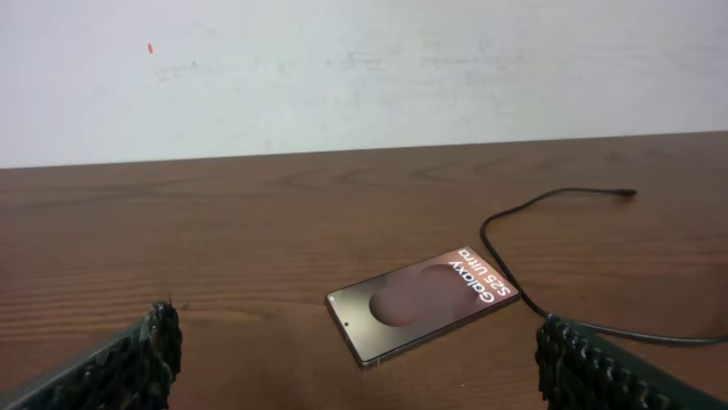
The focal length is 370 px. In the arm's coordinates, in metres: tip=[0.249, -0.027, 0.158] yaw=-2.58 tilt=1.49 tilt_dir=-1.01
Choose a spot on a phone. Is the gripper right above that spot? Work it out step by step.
Phone: at (415, 302)
Where the gripper would land: below the image
Gap right in the image ≈ 0.044 m
Gap up in the image ≈ 0.166 m
Image right, in the arm's axes = (cos(yaw), sin(yaw)) = (cos(-2.58), sin(-2.58)) = (-0.846, -0.533)
Image up, in the arm's axes = (-sin(yaw), cos(yaw)) = (0.533, -0.846)
Move = gap right × image right + gap up × image up = 0.044 × (-0.846, -0.533) + 0.166 × (0.533, -0.846) = (0.051, -0.164) m
Goal = tip + move = (0.249, -0.027) + (0.051, -0.164) = (0.300, -0.191) m
Distance to move = √(0.051² + (-0.164)²) = 0.172 m
Lined up (within 0.02 m)? 0.172 ≥ 0.02, so no
